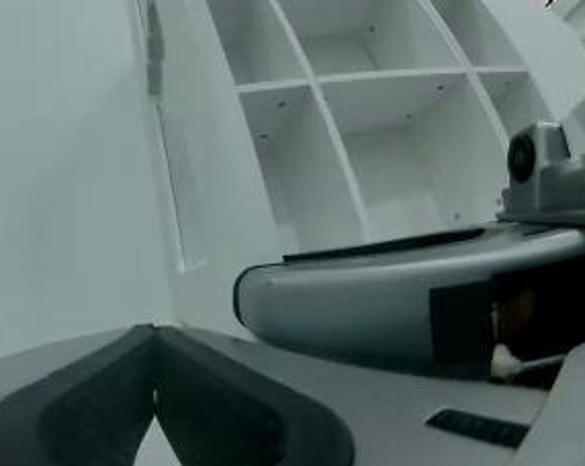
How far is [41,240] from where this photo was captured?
51.7 cm

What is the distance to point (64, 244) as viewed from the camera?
1.755 feet

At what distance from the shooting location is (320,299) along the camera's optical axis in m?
0.096

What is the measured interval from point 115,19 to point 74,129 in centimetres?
39.5

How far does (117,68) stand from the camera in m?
0.632

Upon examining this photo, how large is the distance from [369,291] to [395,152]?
81.7cm

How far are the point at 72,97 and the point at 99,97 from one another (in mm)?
74

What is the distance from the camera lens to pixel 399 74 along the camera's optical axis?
57.8 cm

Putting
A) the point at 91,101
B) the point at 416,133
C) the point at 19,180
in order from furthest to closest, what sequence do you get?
the point at 416,133 → the point at 91,101 → the point at 19,180

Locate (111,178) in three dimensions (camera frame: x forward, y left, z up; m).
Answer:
(0.590, 0.389, 0.113)

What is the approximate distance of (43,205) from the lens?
1.727 ft

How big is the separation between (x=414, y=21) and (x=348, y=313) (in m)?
0.873

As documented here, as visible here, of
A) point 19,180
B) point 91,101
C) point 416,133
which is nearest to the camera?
point 19,180

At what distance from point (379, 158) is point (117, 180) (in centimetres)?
64.1

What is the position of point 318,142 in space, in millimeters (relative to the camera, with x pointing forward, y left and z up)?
(541, -49, 153)

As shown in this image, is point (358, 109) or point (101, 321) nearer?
point (101, 321)

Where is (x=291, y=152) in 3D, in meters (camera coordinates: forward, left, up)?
(0.639, -0.003, 0.162)

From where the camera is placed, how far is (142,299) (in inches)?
22.88

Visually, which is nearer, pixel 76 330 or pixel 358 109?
pixel 76 330

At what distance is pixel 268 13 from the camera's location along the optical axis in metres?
0.537

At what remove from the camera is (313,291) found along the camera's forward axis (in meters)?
0.097

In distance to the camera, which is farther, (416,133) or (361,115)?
(416,133)

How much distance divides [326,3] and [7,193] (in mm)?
949
